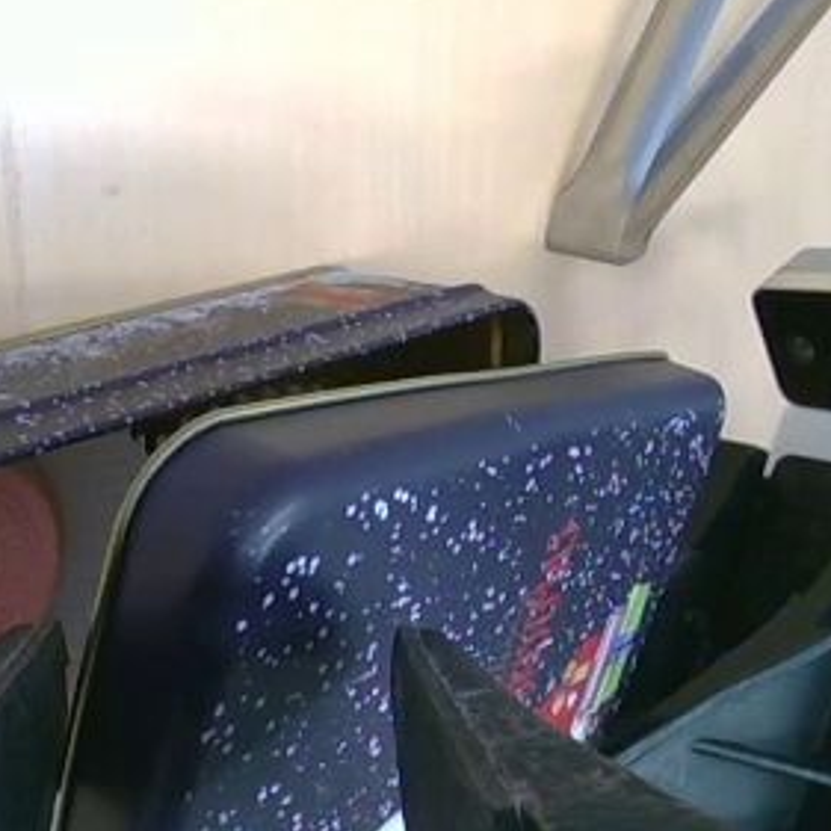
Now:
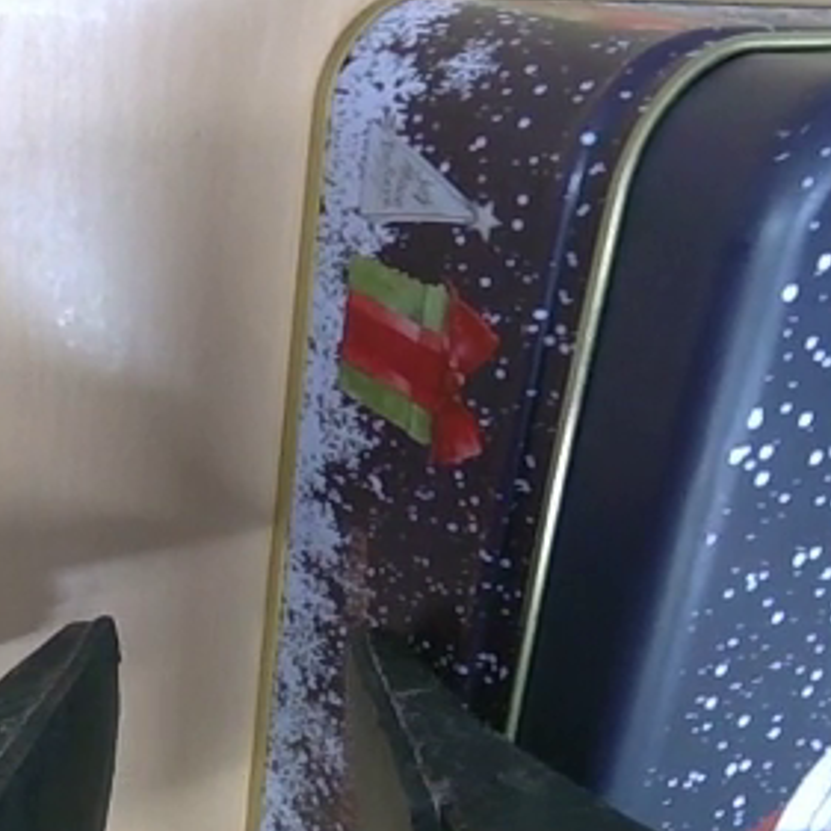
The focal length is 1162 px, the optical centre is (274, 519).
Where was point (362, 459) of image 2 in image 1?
out of view
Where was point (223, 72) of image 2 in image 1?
out of view
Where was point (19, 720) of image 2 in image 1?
on the gripper
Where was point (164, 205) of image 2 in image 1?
out of view
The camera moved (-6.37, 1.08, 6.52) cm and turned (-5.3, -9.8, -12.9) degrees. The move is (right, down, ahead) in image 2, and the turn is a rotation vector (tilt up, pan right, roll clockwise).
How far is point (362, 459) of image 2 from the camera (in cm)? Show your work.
In image 1: out of view, so can't triangulate
Depth ≈ 14.8 cm
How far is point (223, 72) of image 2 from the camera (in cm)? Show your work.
In image 1: out of view, so can't triangulate
Depth ≈ 13.0 cm
